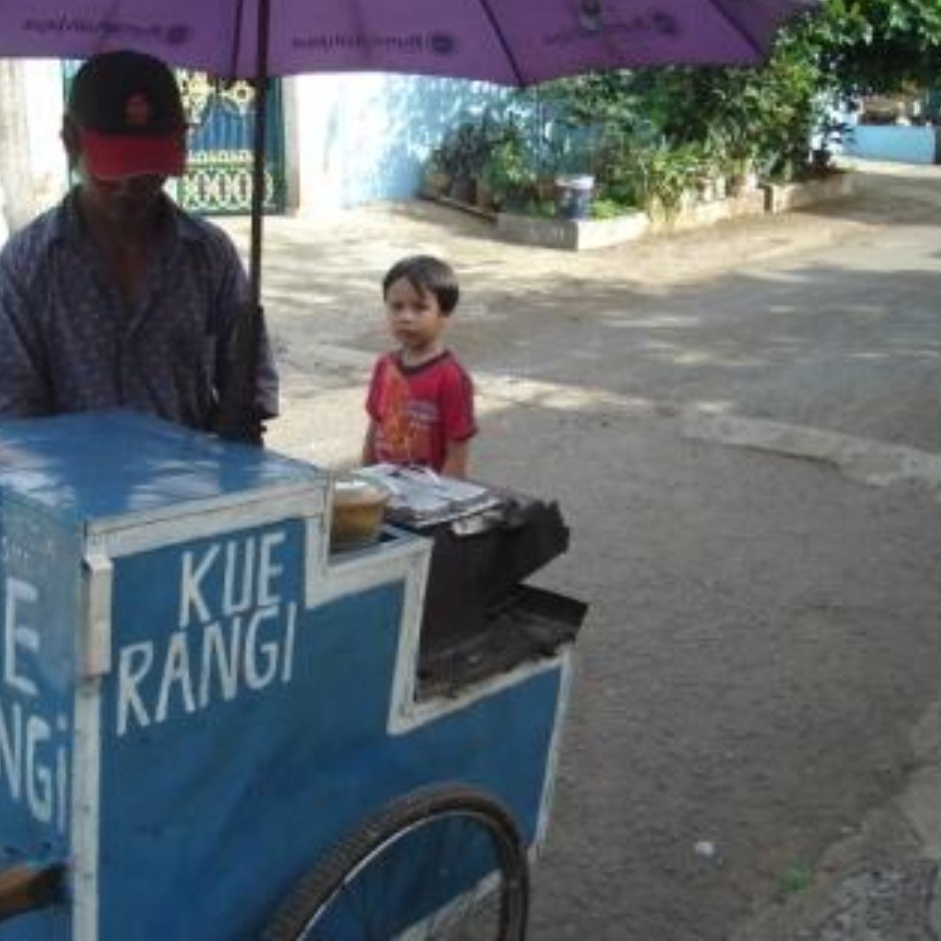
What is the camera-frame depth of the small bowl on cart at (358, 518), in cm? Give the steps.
Opposite edges: (353, 474), (353, 550)
Physical span parallel to the image plane ≈ 11.4 cm
Span in pixels = 550 − 474 = 76 px
Focal length ≈ 1310 px
Depth = focal length × physical span ÷ span in pixels = 1310 × 11.4 ÷ 76 = 196.5 cm
